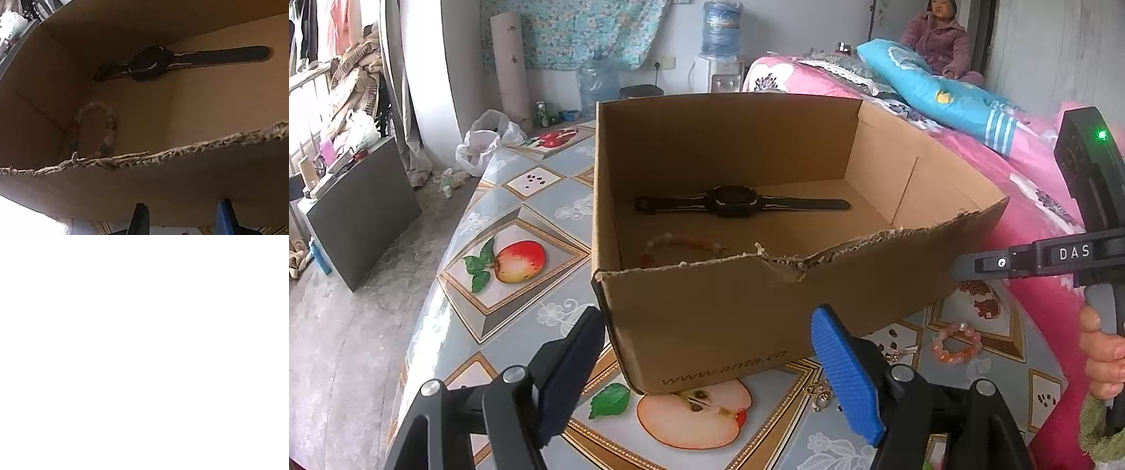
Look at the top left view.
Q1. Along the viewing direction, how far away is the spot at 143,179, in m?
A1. 0.104 m

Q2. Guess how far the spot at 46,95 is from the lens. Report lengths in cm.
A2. 32.9 cm

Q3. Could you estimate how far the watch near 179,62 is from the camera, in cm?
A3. 28.3 cm

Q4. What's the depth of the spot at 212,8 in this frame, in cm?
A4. 26.7 cm

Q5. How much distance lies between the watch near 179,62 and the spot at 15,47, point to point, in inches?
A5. 56.7 in

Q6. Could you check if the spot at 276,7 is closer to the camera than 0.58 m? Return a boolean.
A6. True

